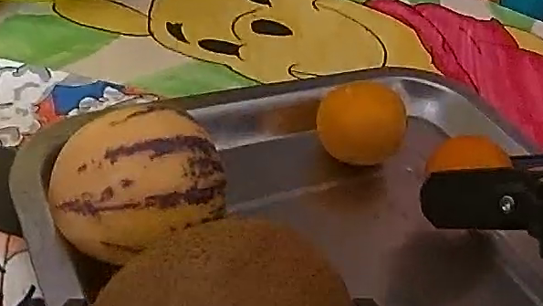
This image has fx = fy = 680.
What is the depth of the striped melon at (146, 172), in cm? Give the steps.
Physical span ≈ 5.1 cm
Opposite edges: (52, 218), (211, 141)
Span in the image = √((211 - 52)² + (218 - 141)²) = 177 px
Depth = focal length · physical span / span in the image = 680 · 5.1 / 177 = 19.6 cm
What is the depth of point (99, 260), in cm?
19.5
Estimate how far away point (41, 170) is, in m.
0.224
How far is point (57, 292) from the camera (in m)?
0.181
